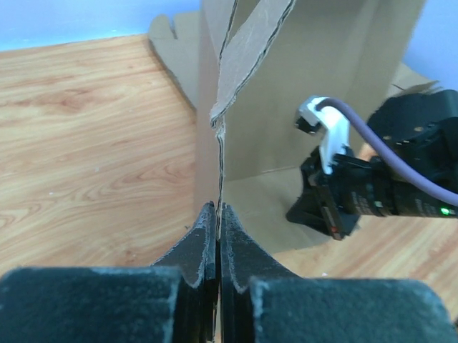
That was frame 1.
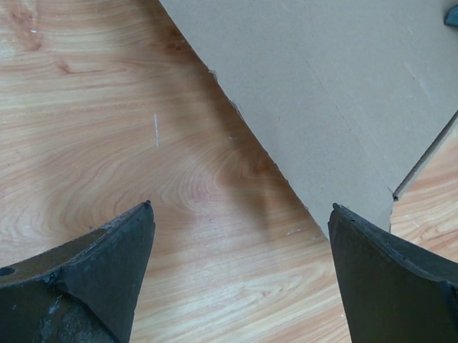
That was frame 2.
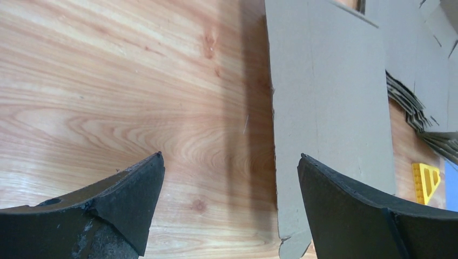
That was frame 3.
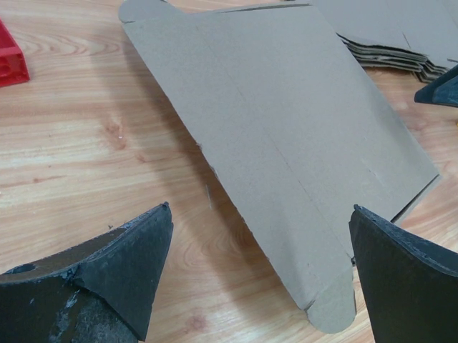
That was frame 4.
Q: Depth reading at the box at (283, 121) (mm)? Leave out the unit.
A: 267
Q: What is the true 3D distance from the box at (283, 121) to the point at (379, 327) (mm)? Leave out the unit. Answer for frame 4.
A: 190
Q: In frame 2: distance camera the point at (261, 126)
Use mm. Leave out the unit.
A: 187
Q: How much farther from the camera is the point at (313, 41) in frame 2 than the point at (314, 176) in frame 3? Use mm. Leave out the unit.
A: 86
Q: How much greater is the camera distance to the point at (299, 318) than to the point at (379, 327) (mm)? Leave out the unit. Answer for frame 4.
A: 155
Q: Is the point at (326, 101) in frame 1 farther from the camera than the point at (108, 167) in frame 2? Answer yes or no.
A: Yes.
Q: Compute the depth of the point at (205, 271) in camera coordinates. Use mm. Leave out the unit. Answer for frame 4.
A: 253
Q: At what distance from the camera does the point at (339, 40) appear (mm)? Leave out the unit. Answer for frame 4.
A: 356
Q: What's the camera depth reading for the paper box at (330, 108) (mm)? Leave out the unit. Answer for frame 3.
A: 262
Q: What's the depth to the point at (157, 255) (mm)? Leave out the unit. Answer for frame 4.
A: 130
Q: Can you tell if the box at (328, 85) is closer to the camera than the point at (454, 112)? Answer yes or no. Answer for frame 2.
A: Yes.
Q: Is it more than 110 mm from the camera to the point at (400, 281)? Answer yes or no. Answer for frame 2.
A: No.
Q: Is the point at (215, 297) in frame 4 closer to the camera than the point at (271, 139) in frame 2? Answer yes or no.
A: No.
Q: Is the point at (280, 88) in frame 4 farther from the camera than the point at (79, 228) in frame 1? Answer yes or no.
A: No.
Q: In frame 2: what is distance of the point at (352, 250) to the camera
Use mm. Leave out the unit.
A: 116
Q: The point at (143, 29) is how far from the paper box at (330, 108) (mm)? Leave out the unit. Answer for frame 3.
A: 209
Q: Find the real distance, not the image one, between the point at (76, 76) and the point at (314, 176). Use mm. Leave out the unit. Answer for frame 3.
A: 189
